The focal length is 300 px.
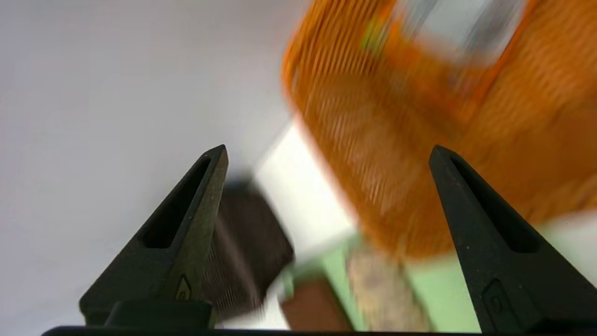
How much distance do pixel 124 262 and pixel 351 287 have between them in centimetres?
35.1

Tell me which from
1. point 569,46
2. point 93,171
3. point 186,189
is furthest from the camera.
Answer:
point 93,171

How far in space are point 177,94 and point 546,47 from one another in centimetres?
29.2

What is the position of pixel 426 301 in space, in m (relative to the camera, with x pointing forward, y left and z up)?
(0.316, -0.132, -0.135)

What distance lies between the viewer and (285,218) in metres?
0.480

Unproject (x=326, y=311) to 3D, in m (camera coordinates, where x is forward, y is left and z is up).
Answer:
(0.402, -0.034, -0.185)

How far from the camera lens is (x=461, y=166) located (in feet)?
0.369

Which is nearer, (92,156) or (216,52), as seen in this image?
(216,52)

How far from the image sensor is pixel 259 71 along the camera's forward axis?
306mm

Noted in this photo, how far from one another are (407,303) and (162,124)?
31.9 cm

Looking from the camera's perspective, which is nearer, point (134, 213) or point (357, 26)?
point (357, 26)

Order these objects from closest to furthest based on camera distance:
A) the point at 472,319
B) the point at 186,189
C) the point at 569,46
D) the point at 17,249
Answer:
the point at 186,189 → the point at 569,46 → the point at 472,319 → the point at 17,249

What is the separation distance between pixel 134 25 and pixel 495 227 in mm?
244

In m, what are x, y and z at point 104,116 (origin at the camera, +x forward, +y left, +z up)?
(0.273, 0.177, 0.050)

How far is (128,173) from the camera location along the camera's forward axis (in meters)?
0.362

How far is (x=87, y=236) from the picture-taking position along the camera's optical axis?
1.406 ft

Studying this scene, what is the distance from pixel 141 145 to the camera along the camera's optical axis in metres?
0.328

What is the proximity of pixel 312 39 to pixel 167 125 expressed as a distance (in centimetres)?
17.6

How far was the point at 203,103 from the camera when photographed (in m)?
0.312

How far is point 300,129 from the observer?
42.9 cm

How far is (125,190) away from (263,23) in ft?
0.928

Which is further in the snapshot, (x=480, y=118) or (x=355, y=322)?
(x=355, y=322)

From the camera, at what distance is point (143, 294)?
0.067 meters
